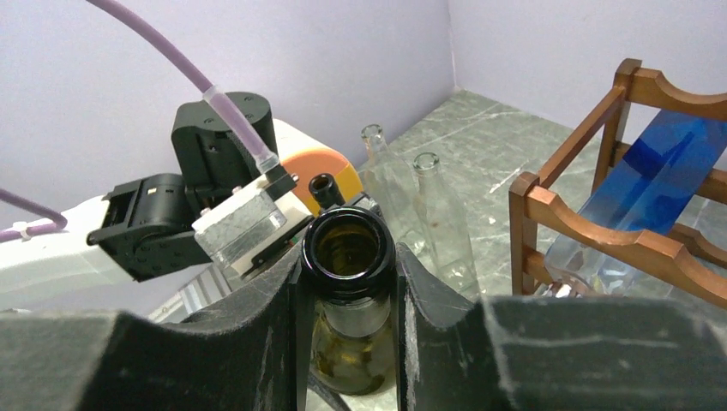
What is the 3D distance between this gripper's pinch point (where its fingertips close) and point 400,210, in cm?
41.6

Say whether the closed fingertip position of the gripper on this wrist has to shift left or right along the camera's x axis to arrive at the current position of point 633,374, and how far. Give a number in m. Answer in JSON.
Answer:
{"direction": "right", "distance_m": 0.027}

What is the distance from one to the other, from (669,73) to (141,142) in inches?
32.06

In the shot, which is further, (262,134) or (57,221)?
(57,221)

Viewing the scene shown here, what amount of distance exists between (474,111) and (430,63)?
0.153 m

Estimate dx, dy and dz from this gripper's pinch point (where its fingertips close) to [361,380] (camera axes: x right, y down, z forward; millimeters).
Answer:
(2, 61, 17)

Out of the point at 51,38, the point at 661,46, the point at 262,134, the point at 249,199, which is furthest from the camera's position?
the point at 661,46

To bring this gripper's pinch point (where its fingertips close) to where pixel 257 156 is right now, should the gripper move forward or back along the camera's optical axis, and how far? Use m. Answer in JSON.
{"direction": "forward", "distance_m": 0.060}

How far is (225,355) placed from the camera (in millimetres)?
58

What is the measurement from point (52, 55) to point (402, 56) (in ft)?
1.977

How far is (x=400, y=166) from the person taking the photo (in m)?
0.523

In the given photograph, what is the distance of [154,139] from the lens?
60.5cm

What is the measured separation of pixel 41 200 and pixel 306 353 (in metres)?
0.640

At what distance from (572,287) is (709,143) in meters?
0.237

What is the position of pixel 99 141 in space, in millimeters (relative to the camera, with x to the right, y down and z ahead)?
(-413, -95, 560)

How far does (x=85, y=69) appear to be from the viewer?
51.4 centimetres

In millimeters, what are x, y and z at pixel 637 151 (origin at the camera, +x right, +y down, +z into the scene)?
(312, -61, 430)

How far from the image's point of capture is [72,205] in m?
0.579

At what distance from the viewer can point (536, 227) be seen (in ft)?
1.268

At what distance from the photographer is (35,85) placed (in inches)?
19.39

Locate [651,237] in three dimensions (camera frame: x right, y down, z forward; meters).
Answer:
(0.215, 0.026, 0.280)

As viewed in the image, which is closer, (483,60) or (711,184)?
(711,184)

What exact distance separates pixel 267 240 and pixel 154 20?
0.501 metres

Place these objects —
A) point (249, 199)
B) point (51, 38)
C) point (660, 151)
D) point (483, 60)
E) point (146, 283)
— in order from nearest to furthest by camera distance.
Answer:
point (249, 199) → point (660, 151) → point (51, 38) → point (146, 283) → point (483, 60)

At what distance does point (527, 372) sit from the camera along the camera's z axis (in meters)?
0.030

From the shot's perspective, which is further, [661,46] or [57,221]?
[661,46]

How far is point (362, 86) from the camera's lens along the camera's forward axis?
31.06 inches
